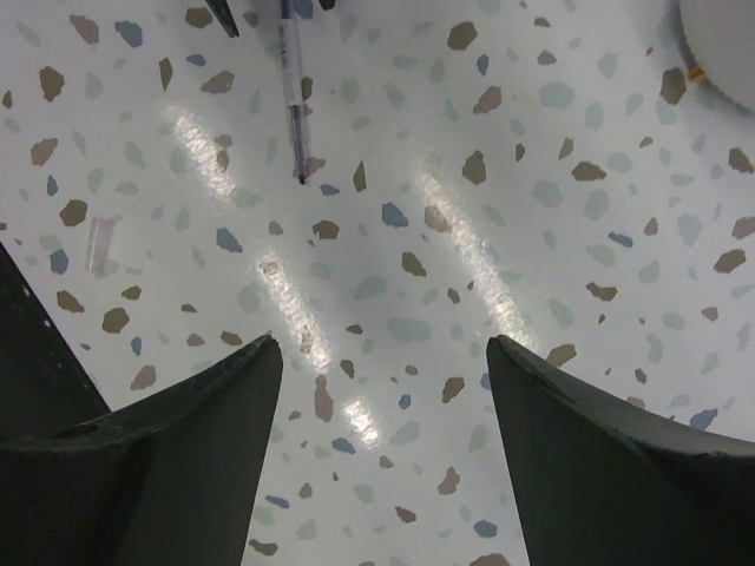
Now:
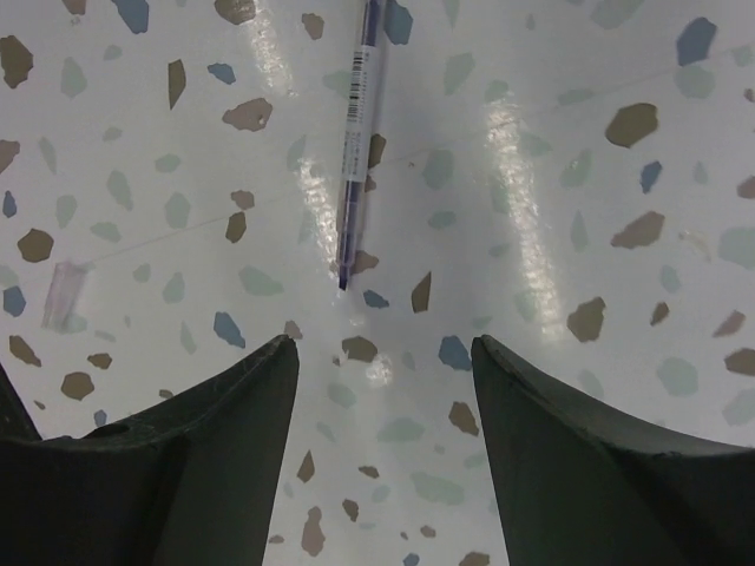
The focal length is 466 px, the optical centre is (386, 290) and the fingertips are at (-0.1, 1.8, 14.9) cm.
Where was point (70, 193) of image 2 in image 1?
[97, 167]
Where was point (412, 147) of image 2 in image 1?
[330, 80]
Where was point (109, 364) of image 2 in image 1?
[139, 295]
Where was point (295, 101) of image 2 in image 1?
[248, 67]
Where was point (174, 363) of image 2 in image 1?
[190, 279]
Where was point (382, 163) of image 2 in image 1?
[312, 95]
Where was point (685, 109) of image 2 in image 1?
[488, 19]
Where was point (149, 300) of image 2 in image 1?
[165, 233]
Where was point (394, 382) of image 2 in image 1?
[356, 249]
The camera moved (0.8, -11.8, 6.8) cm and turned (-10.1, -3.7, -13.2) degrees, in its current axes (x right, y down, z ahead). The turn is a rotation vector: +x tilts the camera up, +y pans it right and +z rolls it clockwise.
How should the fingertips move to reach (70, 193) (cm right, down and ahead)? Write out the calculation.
In image 1: (97, 167)
Lens distortion: small
Corrected for the turn = (97, 167) rotated by (10.1, 3.7, 13.2) degrees = (163, 17)
Parallax in y = 17 - 193 = -176 px
Pixels from centre = 17 - 290 = -273 px
Depth = (focal length · move down - pixels from centre · move ahead) / parallax = (466 · (-11.8) - (-273) · 6.8) / (-176) = (-5498.8 - (-1856.4)) / (-176) = -3642.4 / (-176) = 20.7 cm
Right of the camera ≈ -14.3 cm
Down from the camera ≈ -4.3 cm
From the fingertips = (right, down, depth) - fingertips = (-14.3, -4.3, 20.7) - (-0.1, 1.8, 14.9) = (-14.2, -6.1, 5.8) cm
Between the fingers? no
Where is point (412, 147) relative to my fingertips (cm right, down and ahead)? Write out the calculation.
In image 1: (330, 80)
Lens distortion: small
Corrected for the turn = (330, 80) rotated by (10.1, 3.7, 13.2) degrees = (420, -32)
Parallax in y = -32 - 147 = -179 px
Pixels from centre = -32 - 290 = -322 px
Depth = (focal length · move down - pixels from centre · move ahead) / parallax = (466 · (-11.8) - (-322) · 6.8) / (-179) = (-5498.8 - (-2189.6)) / (-179) = -3309.2 / (-179) = 18.5 cm
Right of the camera = (x - centre x) · depth / focal length = (412 - 386) · 18.5 / 466 = 1.0 cm
Down from the camera = (y - centre y) · depth / focal length = (147 - 290) · 18.5 / 466 = -5.7 cm
From the fingertips = (right, down, depth) - fingertips = (1.0, -5.7, 18.5) - (-0.1, 1.8, 14.9) = (1.1, -7.5, 3.6) cm
Between the fingers? no
